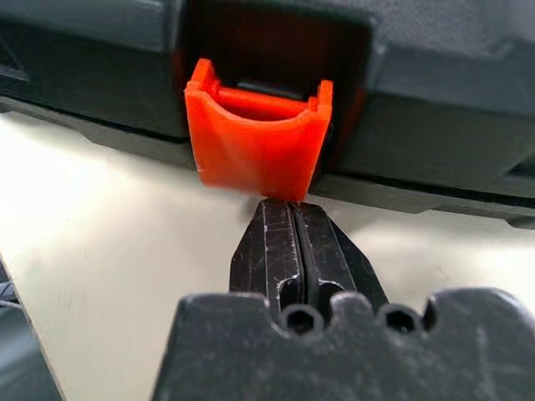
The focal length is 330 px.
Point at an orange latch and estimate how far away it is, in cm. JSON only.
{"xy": [257, 136], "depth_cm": 6.3}
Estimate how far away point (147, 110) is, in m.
0.073
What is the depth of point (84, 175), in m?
0.114
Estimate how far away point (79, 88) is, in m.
0.071
